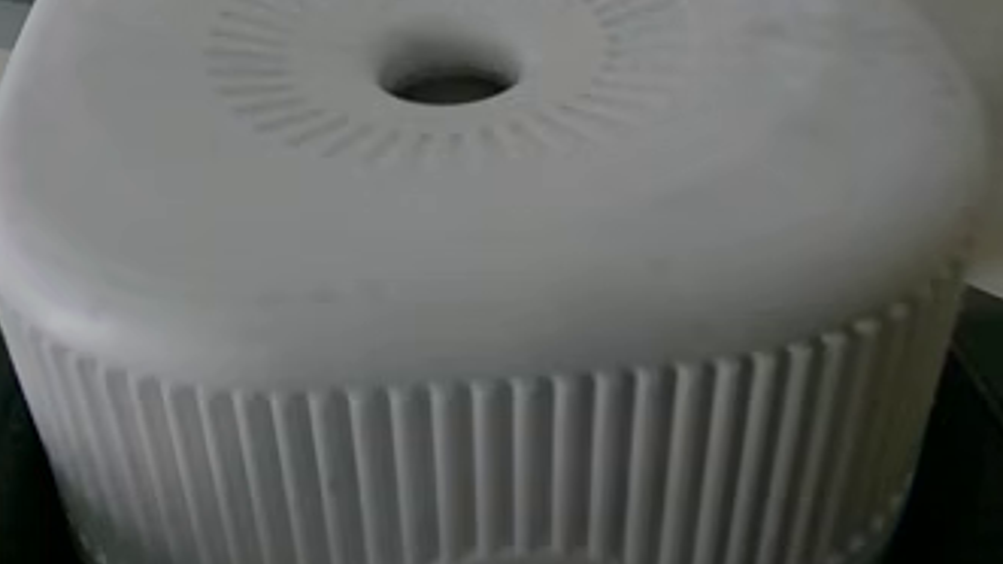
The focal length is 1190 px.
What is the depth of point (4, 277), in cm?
6.4
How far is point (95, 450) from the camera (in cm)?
6.6
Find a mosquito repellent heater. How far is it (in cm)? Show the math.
Position in the image: (474, 219)
Edges: (20, 367), (958, 276)
Size in pixels = √((958 − 20)² + (367 − 276)²) = 942 px
Actual size ≈ 5.1 cm
Depth = focal length × actual size ÷ size in pixels = 1190 × 5.1 ÷ 942 = 6.4 cm
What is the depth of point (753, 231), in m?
0.06
